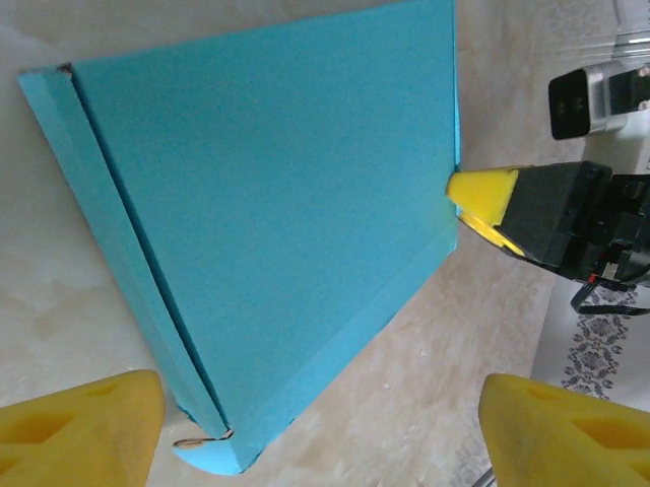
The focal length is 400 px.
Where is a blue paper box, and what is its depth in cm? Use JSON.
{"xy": [258, 172], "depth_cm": 14.2}
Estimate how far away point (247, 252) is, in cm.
14.4
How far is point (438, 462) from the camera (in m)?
0.416
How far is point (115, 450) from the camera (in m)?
0.074
